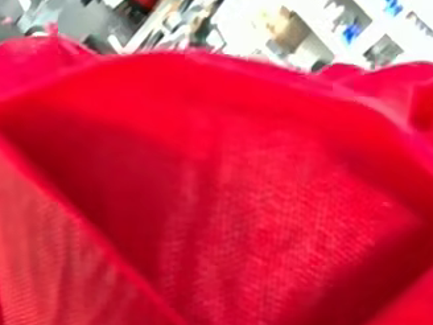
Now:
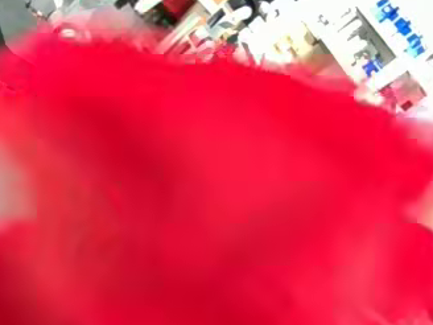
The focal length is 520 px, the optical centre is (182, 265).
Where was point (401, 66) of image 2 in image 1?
[380, 29]
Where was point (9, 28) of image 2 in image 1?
out of view
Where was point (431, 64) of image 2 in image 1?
[410, 22]
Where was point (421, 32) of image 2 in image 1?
out of view
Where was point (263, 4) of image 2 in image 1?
out of view
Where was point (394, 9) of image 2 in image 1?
out of view
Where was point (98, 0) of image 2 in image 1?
out of view
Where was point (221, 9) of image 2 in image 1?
out of view
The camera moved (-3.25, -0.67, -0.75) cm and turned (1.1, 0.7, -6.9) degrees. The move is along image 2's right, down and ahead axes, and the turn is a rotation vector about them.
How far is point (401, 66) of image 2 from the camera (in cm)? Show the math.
In image 1: (380, 29)
Lens distortion: small
With the camera's turn undone = (380, 29) rotated by (-1.1, -0.7, 6.9) degrees = (397, 67)
Shift in x = 397 - 401 = -4 px, too small to triangulate
Depth by eye ≈ 552.5 cm
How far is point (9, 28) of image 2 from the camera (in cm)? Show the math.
In image 1: out of view, so can't triangulate
Depth by eye ≈ 239.7 cm
